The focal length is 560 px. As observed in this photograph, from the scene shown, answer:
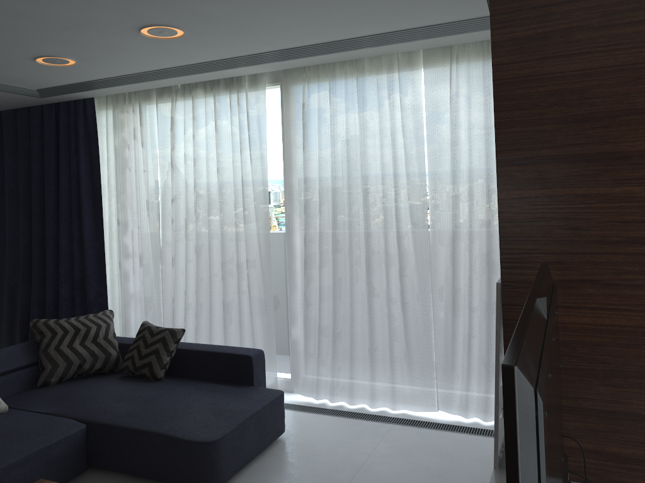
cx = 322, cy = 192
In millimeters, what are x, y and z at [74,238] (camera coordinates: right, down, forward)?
(-2319, 432, 5205)

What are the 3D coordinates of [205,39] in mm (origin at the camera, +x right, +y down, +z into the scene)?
(-718, -939, 3418)

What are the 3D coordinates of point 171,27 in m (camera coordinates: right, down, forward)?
(-0.85, -0.93, 3.14)

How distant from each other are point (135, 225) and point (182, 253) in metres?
0.56

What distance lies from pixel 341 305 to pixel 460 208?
1148mm

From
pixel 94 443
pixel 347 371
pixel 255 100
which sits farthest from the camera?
pixel 255 100

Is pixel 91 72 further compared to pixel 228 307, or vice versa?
pixel 228 307

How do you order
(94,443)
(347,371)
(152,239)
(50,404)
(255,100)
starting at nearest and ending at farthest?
(94,443) → (50,404) → (347,371) → (255,100) → (152,239)

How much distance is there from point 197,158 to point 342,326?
6.07ft

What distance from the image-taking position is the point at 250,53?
3790 millimetres

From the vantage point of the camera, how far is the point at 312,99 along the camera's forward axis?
14.0ft

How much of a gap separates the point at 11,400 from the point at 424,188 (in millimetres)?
3074

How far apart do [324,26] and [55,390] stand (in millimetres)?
2956

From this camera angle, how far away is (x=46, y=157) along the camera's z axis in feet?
17.4

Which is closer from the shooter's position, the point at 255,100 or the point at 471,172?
the point at 471,172

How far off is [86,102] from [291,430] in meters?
3.44

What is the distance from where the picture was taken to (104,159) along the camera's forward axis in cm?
518

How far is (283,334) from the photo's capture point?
453cm

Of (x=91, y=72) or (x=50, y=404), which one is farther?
(x=91, y=72)

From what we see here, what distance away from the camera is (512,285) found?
2.06 meters

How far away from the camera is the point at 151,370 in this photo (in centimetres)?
385

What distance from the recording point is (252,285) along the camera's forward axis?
450 centimetres

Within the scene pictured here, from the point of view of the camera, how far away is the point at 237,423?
10.3 feet
